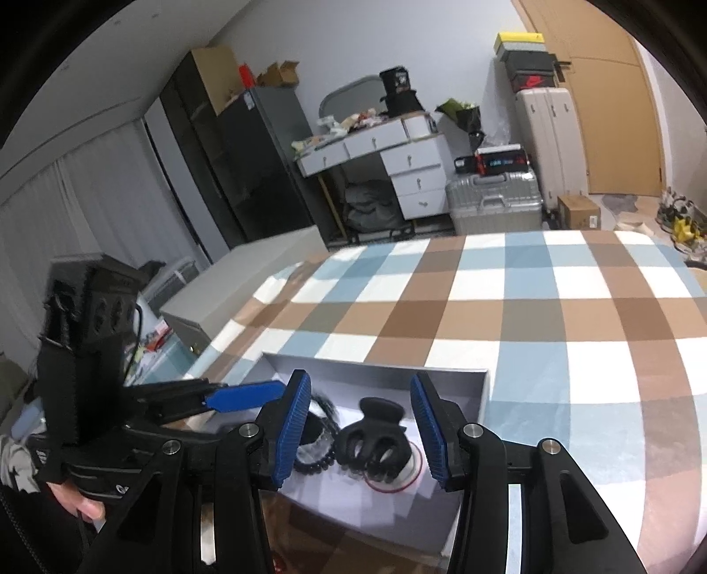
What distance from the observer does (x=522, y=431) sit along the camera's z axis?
14.8 cm

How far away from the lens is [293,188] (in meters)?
1.810

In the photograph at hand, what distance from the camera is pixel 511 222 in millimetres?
1118

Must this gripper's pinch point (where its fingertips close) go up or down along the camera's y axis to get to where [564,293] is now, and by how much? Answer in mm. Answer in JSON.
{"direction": "up", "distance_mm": 50}

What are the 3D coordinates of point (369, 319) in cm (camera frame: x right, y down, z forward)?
(1.0, 1.5, 32.3)

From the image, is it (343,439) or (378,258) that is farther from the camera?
(378,258)

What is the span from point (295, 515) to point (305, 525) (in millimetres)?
12

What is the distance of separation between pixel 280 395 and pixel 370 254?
34.8 centimetres

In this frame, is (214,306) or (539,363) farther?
(214,306)

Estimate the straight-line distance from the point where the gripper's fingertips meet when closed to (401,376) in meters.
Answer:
0.041

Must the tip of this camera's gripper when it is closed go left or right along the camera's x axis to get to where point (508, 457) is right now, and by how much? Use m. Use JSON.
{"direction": "right", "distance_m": 0.043}

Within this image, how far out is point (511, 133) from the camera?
1346 millimetres

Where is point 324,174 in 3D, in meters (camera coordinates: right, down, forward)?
(-0.273, -0.989, 1.857)

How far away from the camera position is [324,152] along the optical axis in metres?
1.555

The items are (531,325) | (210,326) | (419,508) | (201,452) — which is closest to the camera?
(201,452)

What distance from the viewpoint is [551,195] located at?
1.082 metres

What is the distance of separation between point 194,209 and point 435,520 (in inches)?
129.65

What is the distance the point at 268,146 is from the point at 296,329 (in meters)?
1.833

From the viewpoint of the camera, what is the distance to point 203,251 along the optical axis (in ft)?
9.526

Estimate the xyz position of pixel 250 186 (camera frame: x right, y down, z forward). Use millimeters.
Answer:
(-919, -1002, 1971)

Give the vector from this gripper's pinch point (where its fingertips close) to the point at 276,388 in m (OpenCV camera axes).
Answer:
(-0.060, 0.021, 0.050)

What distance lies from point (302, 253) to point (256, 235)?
204.4cm

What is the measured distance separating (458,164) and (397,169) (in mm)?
393

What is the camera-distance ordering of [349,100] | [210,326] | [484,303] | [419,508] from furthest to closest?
[349,100], [210,326], [484,303], [419,508]

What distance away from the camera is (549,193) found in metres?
1.081

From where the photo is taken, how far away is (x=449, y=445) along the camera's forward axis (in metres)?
0.070

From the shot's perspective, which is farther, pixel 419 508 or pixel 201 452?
pixel 419 508
